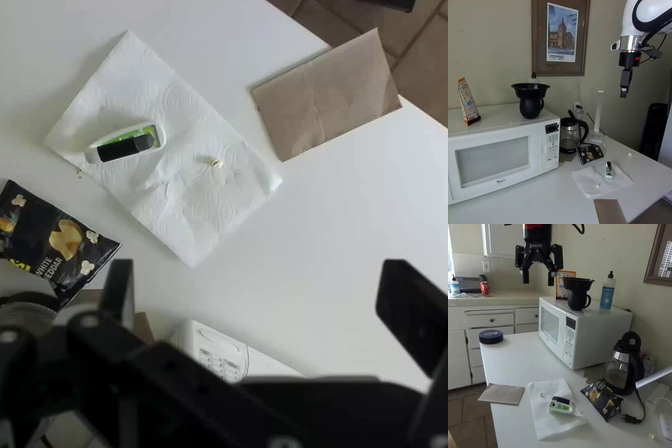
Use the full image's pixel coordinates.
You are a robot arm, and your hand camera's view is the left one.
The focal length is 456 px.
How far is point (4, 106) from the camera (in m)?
0.601
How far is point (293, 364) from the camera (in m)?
0.720
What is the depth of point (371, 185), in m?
0.616
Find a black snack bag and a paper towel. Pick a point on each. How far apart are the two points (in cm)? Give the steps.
Black snack bag: pixel (47, 240), depth ≈ 61.3 cm
Paper towel: pixel (195, 200), depth ≈ 63.2 cm
Offset across the image ≈ 20.8 cm
Depth offset = 63.2 − 61.3 = 1.9 cm
Distance = √(offset across the image² + depth offset²) = √(20.8² + 1.9²) = 20.9 cm
